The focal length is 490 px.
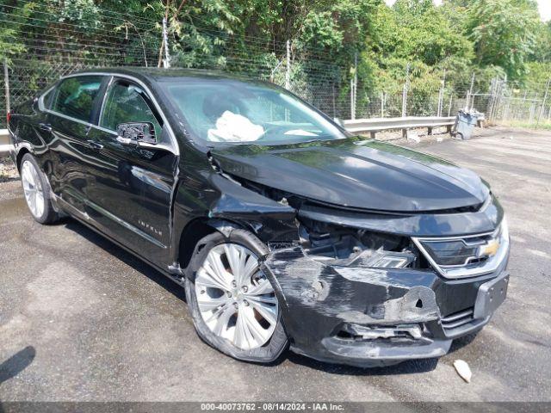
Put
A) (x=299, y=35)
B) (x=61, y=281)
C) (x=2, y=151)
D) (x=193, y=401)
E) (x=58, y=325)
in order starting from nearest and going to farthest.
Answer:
(x=193, y=401), (x=58, y=325), (x=61, y=281), (x=2, y=151), (x=299, y=35)

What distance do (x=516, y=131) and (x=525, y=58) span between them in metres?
10.5

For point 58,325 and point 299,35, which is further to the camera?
point 299,35

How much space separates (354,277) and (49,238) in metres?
3.51

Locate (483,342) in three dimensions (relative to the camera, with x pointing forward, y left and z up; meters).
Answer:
(3.16, -1.35, -0.89)

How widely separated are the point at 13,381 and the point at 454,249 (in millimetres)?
2437

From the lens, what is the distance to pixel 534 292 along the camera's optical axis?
4.00m

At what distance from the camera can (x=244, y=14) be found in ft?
44.0

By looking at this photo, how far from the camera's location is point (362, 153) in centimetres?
332

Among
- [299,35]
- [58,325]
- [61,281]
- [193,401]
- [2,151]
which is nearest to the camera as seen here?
[193,401]

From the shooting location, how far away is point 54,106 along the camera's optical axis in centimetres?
472

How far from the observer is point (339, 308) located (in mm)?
2428

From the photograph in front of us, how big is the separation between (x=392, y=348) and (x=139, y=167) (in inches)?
81.1

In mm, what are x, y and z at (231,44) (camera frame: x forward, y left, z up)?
(12195, 1111, 4066)

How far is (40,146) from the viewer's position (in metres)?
4.75

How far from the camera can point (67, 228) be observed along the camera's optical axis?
5031mm

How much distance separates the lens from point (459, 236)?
102 inches

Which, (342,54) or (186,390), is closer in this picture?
(186,390)

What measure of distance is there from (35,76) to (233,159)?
7210 millimetres

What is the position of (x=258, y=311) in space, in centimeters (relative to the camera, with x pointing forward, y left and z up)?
(274, 9, -59)

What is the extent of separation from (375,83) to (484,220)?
16054 millimetres

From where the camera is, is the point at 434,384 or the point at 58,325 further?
the point at 58,325

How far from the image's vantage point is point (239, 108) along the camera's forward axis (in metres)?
3.69
